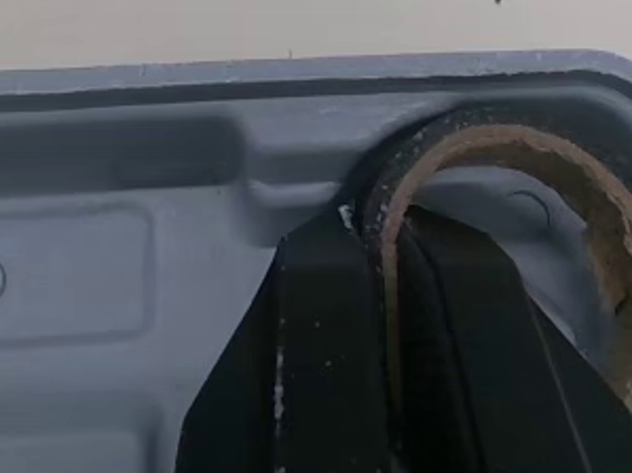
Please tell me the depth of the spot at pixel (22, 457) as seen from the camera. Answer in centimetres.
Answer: 9.9 cm
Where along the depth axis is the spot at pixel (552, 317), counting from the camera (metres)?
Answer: 0.108 m
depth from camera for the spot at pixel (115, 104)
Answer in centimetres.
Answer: 10.2 cm
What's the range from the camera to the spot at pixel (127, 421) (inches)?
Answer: 4.0 in
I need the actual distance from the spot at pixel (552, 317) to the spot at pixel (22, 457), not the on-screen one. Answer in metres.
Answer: 0.068 m
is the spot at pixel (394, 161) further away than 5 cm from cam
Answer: yes
